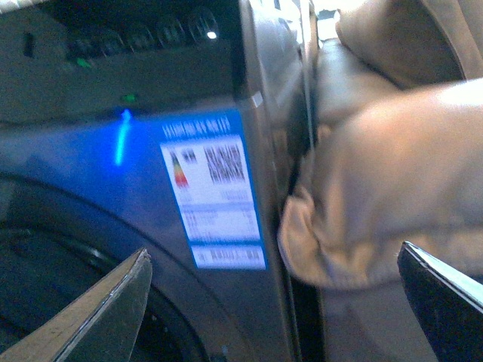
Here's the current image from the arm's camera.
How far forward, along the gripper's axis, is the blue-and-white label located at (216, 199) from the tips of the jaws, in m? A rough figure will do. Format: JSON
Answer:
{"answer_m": 0.12}
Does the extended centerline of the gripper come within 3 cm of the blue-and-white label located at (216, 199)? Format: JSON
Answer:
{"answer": false}
